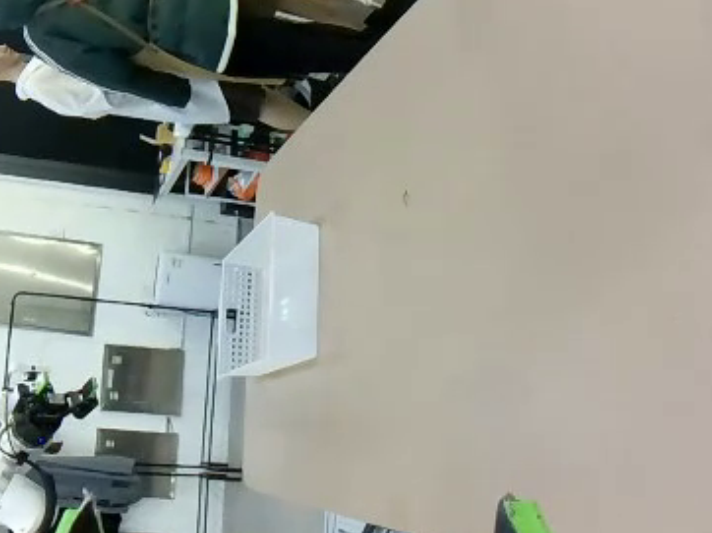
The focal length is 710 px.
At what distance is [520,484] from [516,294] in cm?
15.6

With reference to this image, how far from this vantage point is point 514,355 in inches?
22.83

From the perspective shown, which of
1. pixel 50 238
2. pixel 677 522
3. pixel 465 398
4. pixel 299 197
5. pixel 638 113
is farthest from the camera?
pixel 50 238

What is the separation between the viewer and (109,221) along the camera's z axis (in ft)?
14.405

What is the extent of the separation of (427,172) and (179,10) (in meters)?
1.600

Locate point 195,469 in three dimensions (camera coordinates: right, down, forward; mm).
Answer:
(-960, 1226, 4131)

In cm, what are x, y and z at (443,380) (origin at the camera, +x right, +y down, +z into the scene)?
(8.5, 10.8, 67.5)

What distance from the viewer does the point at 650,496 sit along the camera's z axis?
0.419 meters

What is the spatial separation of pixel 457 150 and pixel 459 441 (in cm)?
28.1

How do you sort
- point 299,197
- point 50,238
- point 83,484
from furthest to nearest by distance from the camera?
point 50,238, point 83,484, point 299,197

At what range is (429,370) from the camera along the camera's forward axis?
697mm

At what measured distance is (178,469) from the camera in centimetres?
409.5

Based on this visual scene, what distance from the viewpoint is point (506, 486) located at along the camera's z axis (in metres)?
0.559

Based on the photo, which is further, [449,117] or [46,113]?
[46,113]

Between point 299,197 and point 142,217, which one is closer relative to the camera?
point 299,197

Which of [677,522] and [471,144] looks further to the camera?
[471,144]

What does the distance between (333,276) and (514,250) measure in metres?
0.398

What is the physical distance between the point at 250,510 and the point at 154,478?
709 mm

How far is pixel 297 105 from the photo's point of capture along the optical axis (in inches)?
112.63

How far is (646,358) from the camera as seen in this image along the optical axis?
1.462 feet

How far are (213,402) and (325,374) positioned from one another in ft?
11.798

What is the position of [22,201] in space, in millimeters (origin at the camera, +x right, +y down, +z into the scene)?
(-2104, -432, 4189)

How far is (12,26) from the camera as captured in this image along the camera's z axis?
6.392 feet
